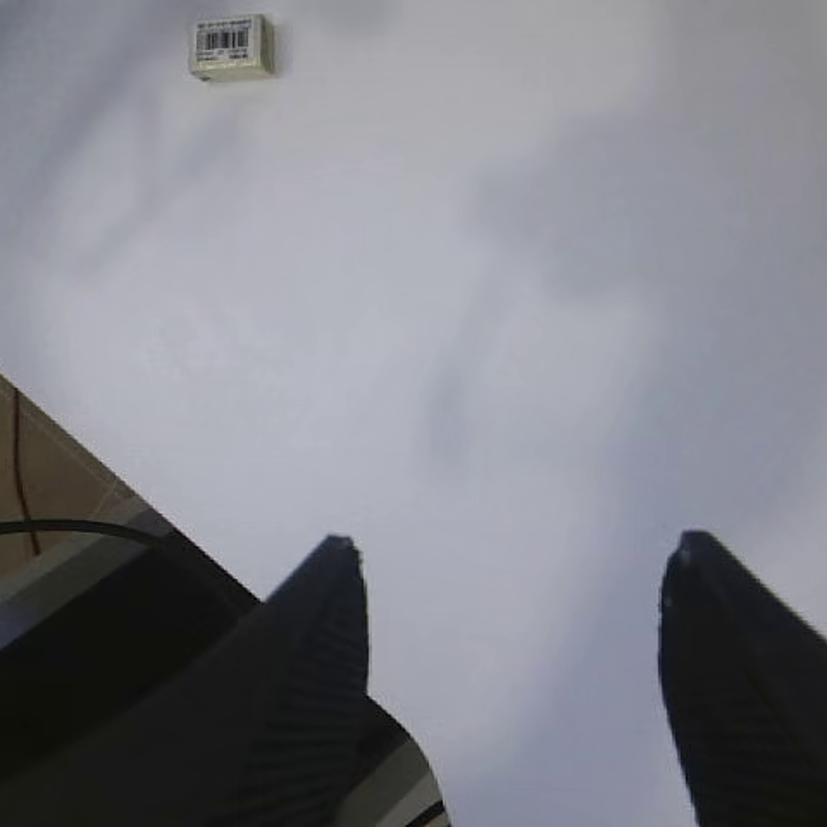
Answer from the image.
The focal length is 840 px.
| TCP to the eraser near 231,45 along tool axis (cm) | 27.6 |
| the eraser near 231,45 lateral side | left |
